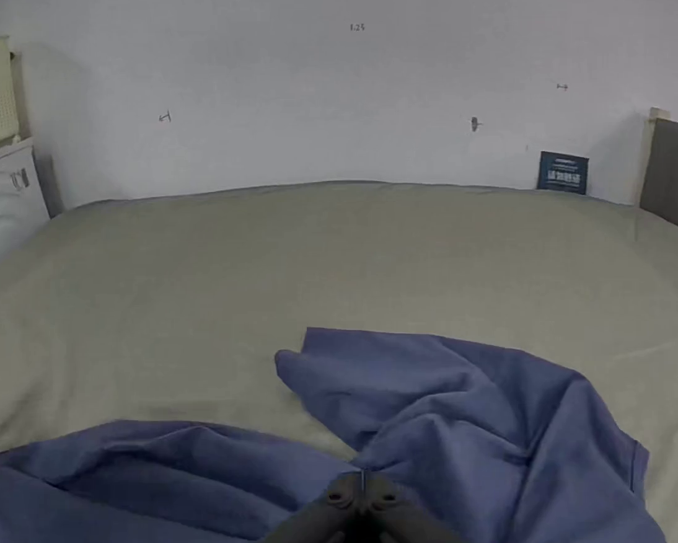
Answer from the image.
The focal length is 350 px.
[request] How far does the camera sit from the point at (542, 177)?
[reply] 97.1 centimetres
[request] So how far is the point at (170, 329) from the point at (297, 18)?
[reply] 93.5 centimetres
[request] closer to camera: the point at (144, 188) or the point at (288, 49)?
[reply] the point at (288, 49)
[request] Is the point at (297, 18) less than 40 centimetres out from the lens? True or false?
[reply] false
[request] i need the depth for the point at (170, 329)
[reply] 39.5 centimetres
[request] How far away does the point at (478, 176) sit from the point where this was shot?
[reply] 100.7 centimetres
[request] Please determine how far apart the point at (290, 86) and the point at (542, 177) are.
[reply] 81.5 centimetres
